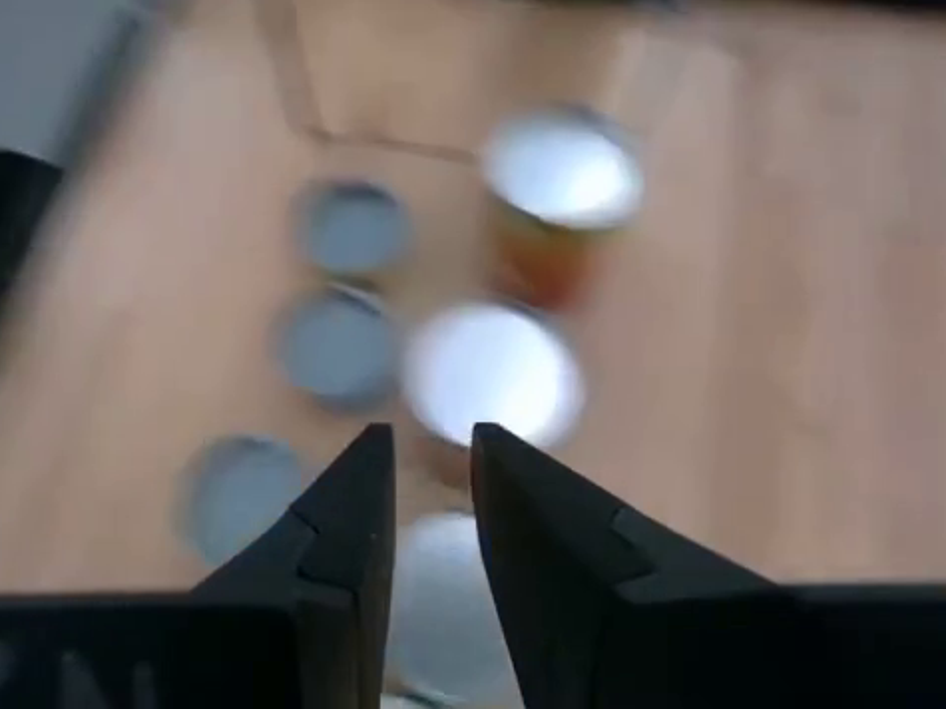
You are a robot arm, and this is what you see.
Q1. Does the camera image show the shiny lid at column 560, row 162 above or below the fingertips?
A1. above

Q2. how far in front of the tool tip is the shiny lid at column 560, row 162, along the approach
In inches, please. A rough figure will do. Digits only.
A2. 8

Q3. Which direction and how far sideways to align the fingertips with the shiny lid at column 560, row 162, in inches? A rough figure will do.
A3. right: 3

